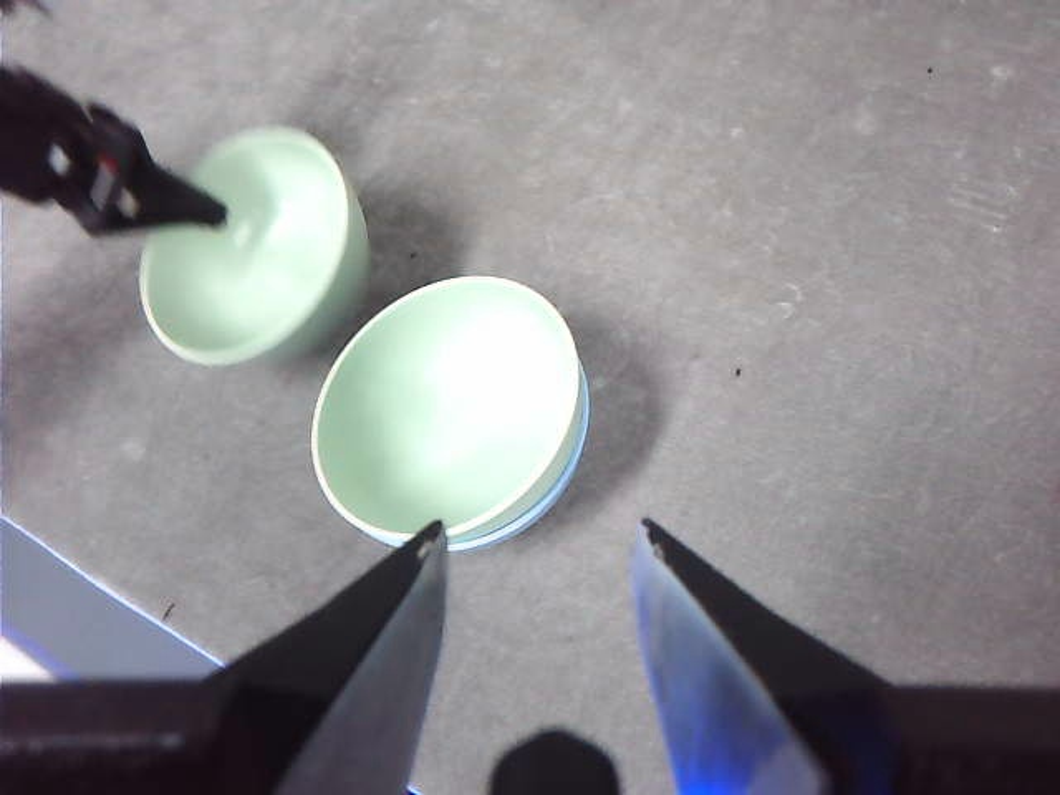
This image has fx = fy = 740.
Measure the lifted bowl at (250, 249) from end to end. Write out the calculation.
True span ≈ 12.8 cm
Opposite edges: (139, 269), (362, 221)
Apparent span = sqrt((362 - 139)^2 + (269 - 221)^2) = 228 px
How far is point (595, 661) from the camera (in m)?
0.35
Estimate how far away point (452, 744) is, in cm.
34.9
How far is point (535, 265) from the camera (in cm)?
45.6
